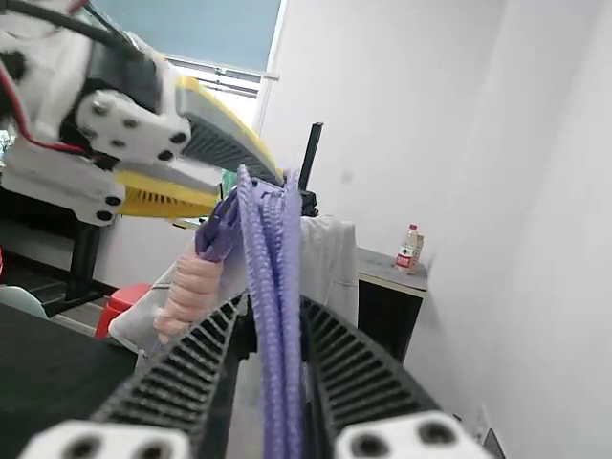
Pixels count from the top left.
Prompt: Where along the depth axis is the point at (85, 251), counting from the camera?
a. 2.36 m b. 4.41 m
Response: a

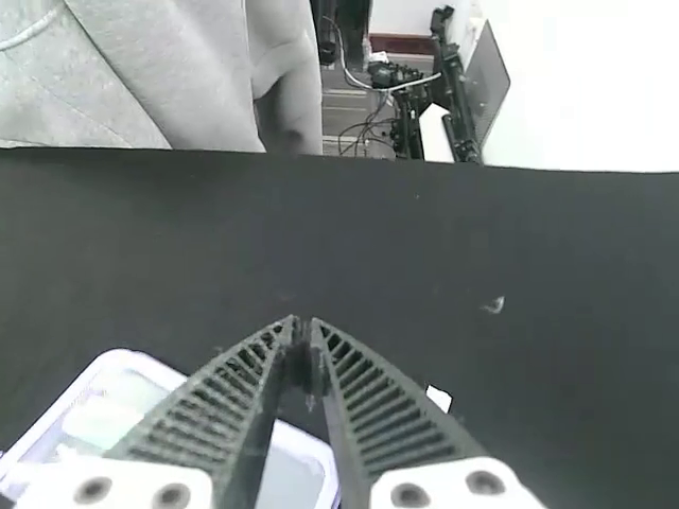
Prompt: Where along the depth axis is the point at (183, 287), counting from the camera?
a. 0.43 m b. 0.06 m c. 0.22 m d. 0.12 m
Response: a

